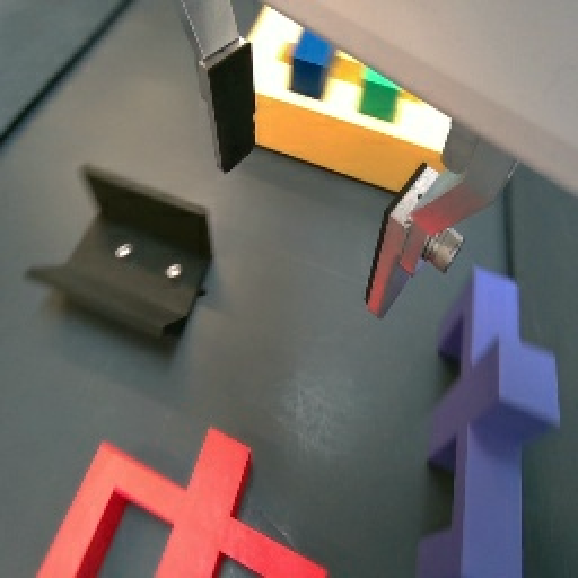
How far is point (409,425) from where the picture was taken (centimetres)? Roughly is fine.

28 centimeters

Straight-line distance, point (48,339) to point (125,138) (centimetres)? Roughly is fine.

19 centimeters

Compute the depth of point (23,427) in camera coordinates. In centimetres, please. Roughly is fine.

26 centimeters

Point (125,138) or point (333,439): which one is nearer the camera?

Point (333,439)

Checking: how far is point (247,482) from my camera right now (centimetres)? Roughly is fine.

25 centimeters

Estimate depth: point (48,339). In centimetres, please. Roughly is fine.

29 centimeters

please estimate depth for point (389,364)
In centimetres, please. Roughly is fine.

30 centimeters

